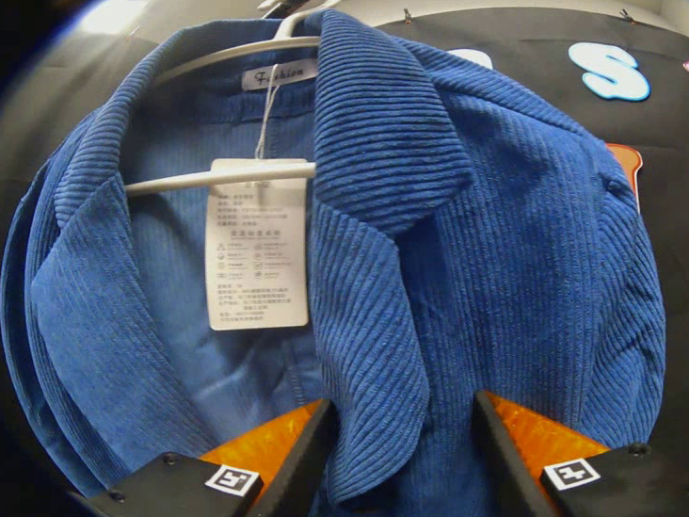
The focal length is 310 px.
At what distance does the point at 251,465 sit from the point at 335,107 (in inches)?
5.55

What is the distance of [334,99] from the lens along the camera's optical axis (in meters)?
0.096

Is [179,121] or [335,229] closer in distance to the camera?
[335,229]

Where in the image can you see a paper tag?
[258, 247]

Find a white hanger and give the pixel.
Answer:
(217, 178)

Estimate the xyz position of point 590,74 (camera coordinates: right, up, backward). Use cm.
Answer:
(57.0, 54.6, -42.1)

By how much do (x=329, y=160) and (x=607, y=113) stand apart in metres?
0.730

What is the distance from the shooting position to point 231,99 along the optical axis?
5.82 inches

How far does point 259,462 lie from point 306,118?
7.00 inches

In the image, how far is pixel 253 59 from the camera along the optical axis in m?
0.140

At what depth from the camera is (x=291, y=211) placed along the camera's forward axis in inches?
5.28

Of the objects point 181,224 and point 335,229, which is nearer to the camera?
point 335,229

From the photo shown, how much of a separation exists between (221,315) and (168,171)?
9.2cm

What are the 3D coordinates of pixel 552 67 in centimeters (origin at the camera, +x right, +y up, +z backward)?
(49.4, 58.0, -48.4)

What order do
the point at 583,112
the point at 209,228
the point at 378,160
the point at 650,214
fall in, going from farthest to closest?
the point at 583,112
the point at 650,214
the point at 209,228
the point at 378,160

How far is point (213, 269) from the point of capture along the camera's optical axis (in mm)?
127

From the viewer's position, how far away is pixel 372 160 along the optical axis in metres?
0.095

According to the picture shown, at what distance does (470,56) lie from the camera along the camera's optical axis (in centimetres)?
62.0

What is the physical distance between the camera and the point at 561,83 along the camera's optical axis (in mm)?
470
